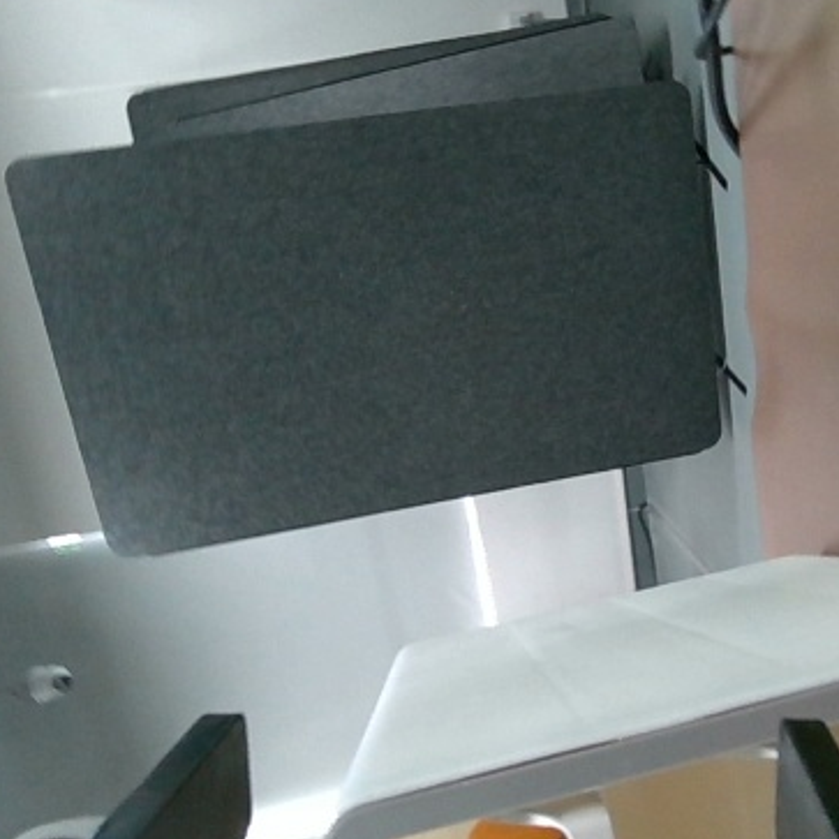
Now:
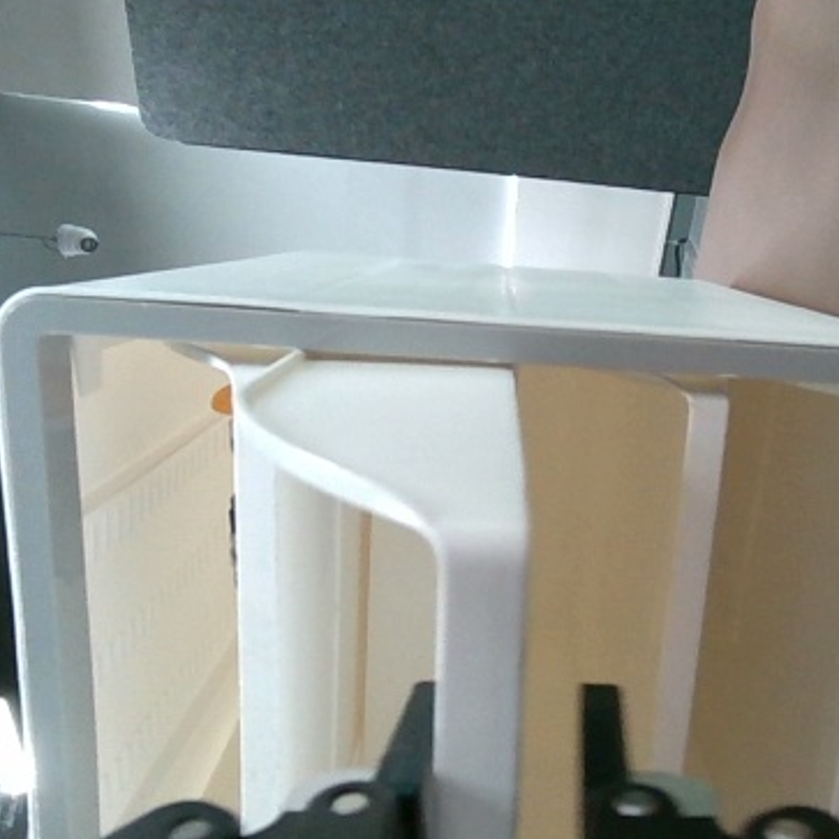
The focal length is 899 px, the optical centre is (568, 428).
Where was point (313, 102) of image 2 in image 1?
[271, 483]
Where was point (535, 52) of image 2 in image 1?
[467, 380]
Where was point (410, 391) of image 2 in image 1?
hidden
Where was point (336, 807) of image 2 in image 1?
on the gripper
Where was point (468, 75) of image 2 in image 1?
[411, 418]
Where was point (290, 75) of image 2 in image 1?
[245, 465]
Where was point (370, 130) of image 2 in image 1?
[332, 493]
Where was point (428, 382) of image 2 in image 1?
hidden
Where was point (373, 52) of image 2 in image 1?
[319, 422]
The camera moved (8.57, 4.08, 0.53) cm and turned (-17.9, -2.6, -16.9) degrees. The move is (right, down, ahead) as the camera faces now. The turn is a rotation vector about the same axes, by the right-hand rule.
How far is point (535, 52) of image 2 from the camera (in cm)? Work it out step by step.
In image 1: (467, 380)
Lens distortion: small
Corrected for the turn = (467, 380) rotated by (17.9, 2.6, 16.9) degrees = (565, 65)
Shift in x = 565 − 535 = 30 px
Pixels from centre = 565 − 568 = -3 px
Depth = (focal length × move right − pixels from centre × move ahead) / shift = (899 × 8.57 − (-3) × 0.53) / 30 = (7704.43 − (-1.59)) / 30 = 7706.02 / 30 = 256.9 cm
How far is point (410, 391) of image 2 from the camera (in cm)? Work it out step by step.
In image 1: hidden, so can't triangulate
Depth by eye ≈ 22.1 cm
